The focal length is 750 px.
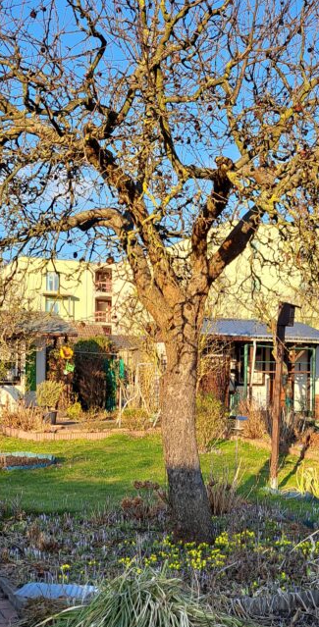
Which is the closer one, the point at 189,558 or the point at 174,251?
the point at 189,558

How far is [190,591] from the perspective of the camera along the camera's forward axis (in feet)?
16.0

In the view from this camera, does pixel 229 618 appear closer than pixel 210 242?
Yes

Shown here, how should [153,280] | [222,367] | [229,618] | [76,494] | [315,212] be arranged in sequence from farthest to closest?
[222,367], [76,494], [153,280], [315,212], [229,618]

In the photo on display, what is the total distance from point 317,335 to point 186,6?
21.6 meters

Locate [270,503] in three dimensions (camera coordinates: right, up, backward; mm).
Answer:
(1365, -2342, -9208)

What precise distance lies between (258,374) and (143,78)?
21.7m

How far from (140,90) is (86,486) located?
267 inches

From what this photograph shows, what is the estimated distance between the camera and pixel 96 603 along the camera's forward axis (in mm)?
4530

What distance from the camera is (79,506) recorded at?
29.6 ft

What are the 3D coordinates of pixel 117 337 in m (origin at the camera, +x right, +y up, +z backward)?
(-1.60, -0.90, -28.81)

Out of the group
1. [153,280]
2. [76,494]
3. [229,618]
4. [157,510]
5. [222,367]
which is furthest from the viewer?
[222,367]

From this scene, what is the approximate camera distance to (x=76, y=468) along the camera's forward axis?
43.7ft

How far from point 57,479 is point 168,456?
226 inches

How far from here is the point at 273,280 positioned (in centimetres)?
3161

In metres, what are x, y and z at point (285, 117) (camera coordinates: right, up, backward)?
(0.92, 1.44, -5.50)

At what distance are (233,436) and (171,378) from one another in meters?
11.4

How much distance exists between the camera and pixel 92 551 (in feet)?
22.0

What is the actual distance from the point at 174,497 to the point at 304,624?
212cm

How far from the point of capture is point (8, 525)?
26.3 feet

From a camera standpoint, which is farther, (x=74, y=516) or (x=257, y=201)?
(x=74, y=516)

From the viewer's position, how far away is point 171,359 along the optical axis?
22.4 feet

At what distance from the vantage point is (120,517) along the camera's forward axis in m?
8.19
